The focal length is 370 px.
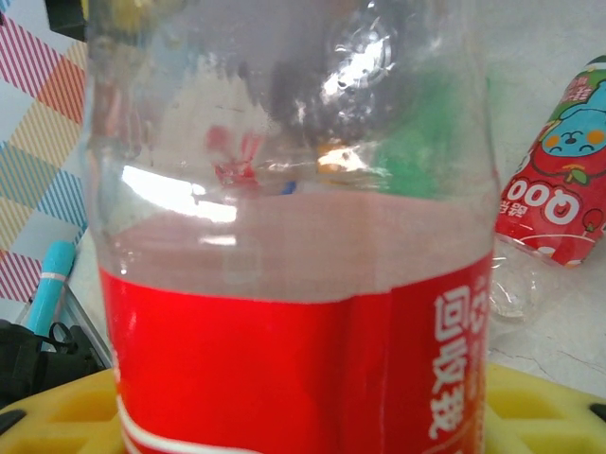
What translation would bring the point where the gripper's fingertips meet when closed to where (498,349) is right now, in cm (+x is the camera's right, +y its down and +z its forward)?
(13.4, 4.7, 15.8)

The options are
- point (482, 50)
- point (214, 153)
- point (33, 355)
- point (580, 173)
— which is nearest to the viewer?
point (214, 153)

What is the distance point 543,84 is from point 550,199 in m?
0.149

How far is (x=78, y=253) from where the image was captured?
667 millimetres

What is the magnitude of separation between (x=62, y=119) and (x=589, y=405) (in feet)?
2.593

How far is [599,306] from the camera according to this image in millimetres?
229

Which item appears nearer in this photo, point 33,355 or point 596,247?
point 596,247

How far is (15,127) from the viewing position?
0.614 meters

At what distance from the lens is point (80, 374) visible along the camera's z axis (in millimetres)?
474

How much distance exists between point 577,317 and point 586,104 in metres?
0.130

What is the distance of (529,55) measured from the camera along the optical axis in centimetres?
32.1

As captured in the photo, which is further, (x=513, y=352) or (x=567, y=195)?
(x=513, y=352)

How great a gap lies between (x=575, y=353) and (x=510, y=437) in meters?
0.226

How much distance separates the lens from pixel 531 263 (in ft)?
0.850

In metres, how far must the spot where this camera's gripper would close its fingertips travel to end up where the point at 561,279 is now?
0.231

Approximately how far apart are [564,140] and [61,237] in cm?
79.6

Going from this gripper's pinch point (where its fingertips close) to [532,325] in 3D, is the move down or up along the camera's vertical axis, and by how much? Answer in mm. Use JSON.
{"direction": "down", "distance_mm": 30}

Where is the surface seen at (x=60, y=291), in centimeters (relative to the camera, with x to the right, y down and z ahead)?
(-40.4, 10.8, 62.5)

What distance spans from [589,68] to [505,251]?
0.126 metres

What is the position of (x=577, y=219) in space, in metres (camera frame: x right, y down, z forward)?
(0.156, -0.005, 0.206)

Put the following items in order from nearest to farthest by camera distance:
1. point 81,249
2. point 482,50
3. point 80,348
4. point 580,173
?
point 580,173 < point 482,50 < point 80,348 < point 81,249

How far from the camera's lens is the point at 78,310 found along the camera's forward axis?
0.590 meters

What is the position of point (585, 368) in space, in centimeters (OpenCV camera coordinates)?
(17.3, 8.4, 22.2)

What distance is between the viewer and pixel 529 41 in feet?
1.070

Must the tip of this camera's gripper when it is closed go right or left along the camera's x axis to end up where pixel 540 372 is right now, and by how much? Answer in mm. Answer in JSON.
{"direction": "right", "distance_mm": 151}

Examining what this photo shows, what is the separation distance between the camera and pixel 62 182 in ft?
2.258

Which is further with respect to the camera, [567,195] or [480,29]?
[480,29]
